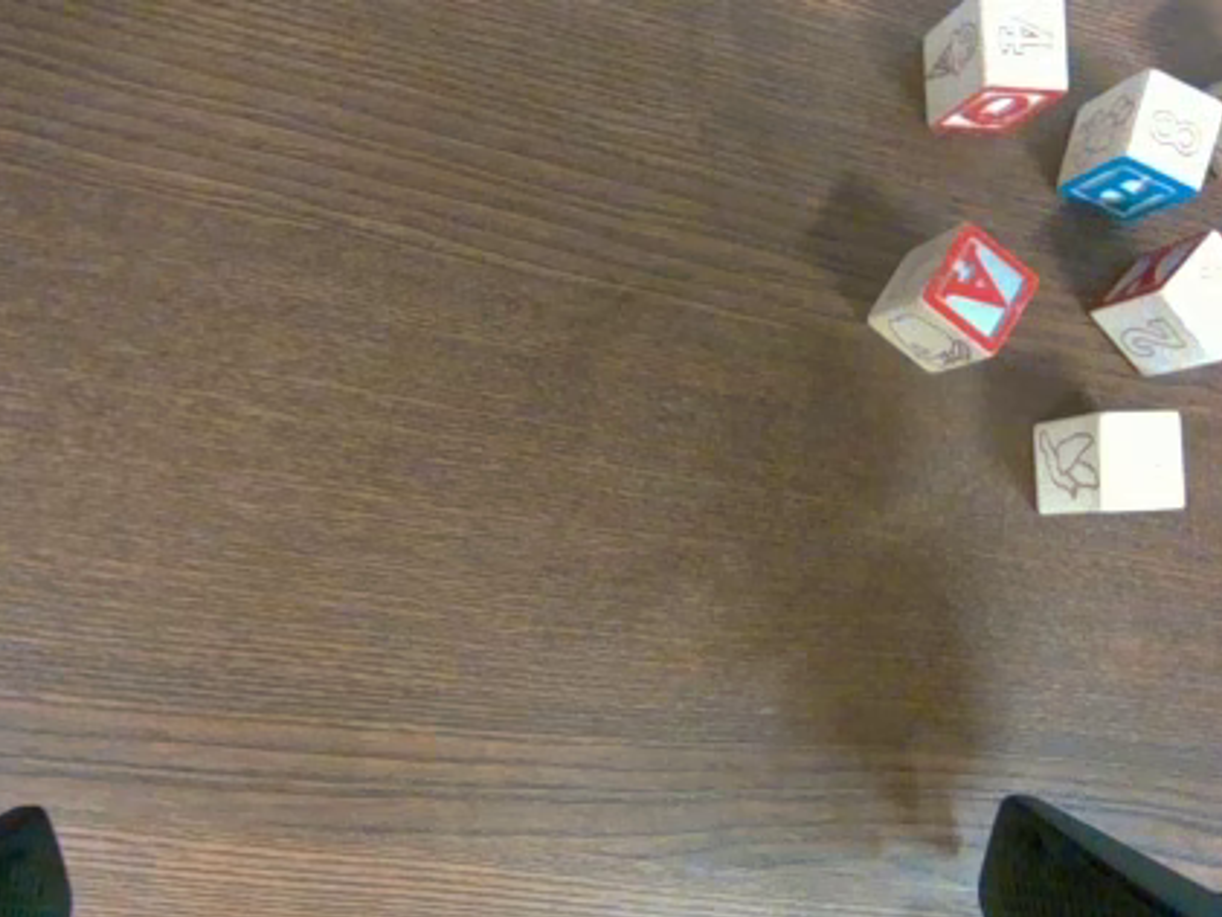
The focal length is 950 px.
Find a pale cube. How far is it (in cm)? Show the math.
Location: (1113, 454)
Opposite edges: (1106, 413), (1112, 511)
Span in pixels = √((1112 - 1106)² + (511 - 413)²) = 98 px
Real span ≈ 3.0 cm
Depth = focal length × real span / span in pixels = 950 × 3.0 / 98 = 29.1 cm
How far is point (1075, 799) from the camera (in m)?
0.31
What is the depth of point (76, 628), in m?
0.26
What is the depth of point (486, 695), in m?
0.28
